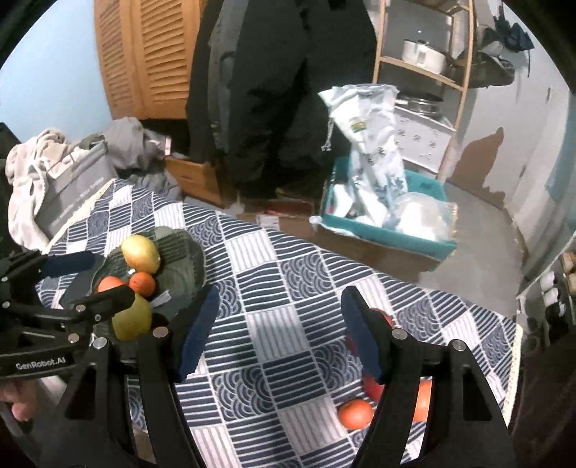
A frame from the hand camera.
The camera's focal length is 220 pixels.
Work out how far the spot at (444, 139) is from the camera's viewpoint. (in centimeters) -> 49.1 centimeters
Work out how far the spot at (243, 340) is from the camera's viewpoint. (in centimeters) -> 28.1 centimeters
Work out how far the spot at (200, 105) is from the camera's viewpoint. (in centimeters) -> 55.0 centimeters
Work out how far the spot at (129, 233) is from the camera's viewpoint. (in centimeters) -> 43.7 centimeters
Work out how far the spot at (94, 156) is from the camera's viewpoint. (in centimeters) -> 47.7 centimeters
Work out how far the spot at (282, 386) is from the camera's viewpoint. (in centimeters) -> 24.9 centimeters
